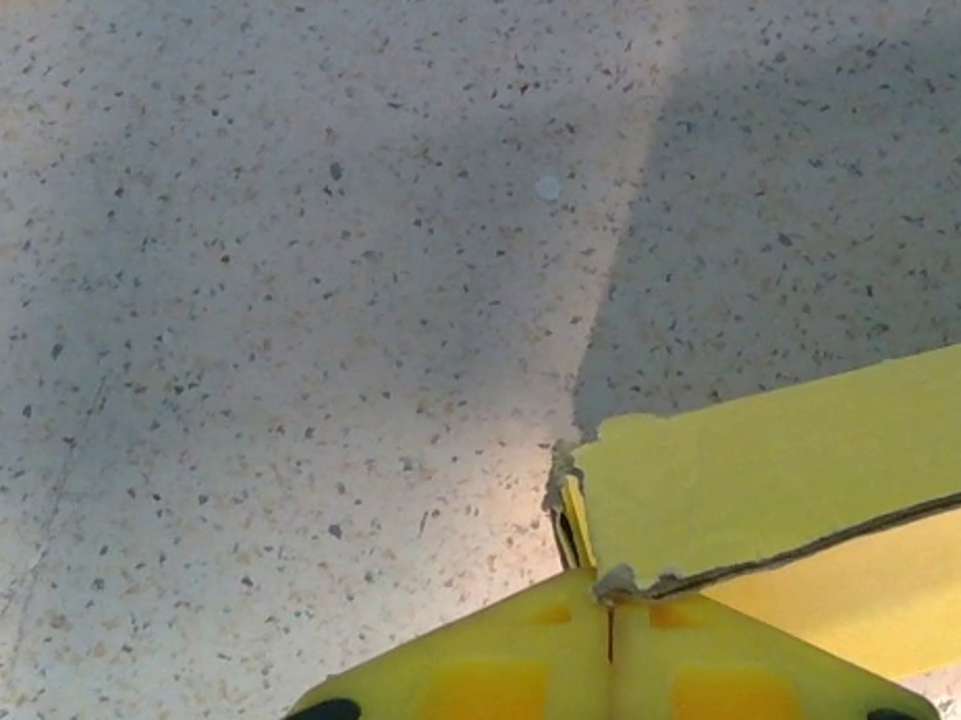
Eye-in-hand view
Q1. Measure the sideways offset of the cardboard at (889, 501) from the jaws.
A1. 3cm right.

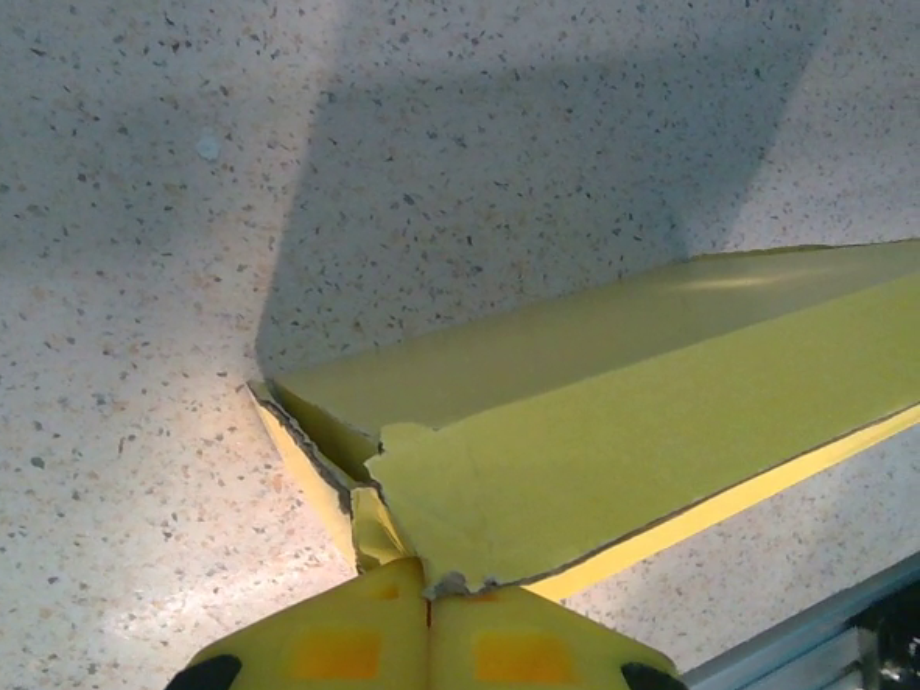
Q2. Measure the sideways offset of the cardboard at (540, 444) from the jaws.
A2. 2cm right.

